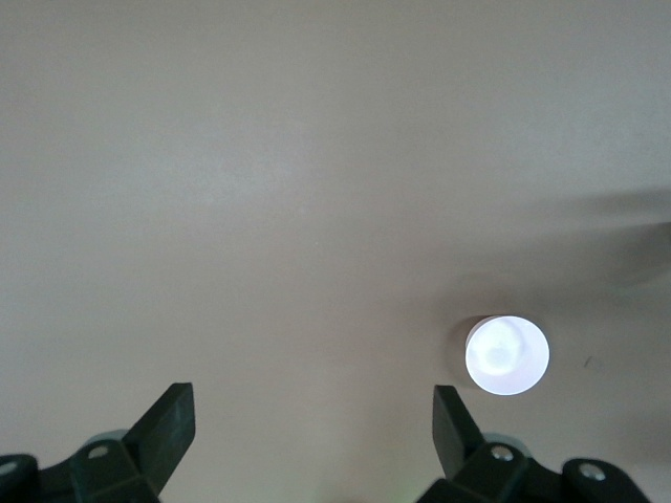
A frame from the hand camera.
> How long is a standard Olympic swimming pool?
50 metres
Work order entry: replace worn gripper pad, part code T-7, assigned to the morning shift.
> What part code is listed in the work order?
T-7
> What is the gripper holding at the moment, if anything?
The gripper doesn't appear to be holding anything.
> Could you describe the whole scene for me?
Two black gripper fingers reach in from the bottom edge over a plain, greyish-beige surface. A round white object that looks like a cup sits on the right side, with soft shadows around it. The rest of the surface is mostly empty, with a faint sheen of reflected light.
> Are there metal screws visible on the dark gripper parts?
Yes, silver-coloured screw heads are visible on the dark parts.
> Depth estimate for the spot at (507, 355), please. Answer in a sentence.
The camera is 61.8 centimetres from the spot at (507, 355).
